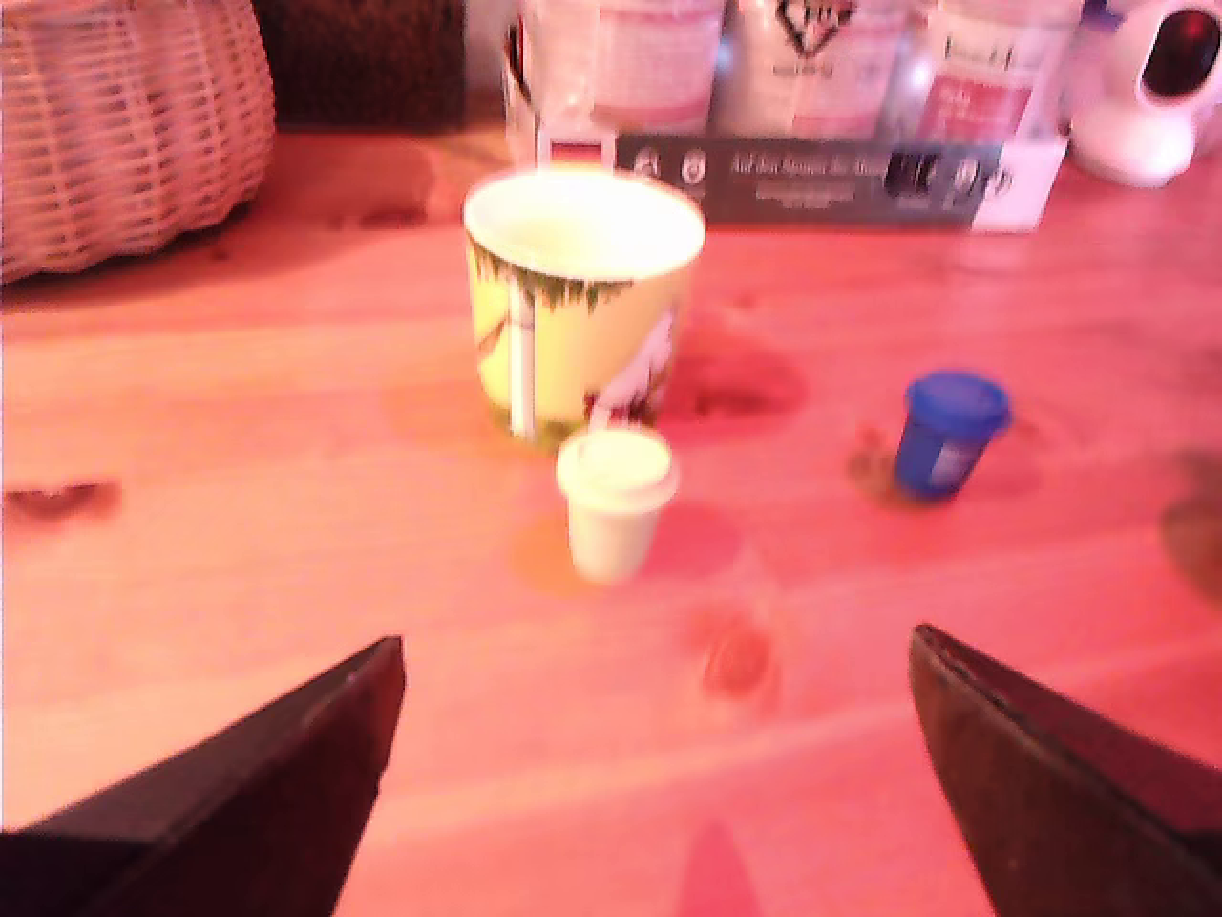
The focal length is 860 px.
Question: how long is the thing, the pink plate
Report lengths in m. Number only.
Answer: not found

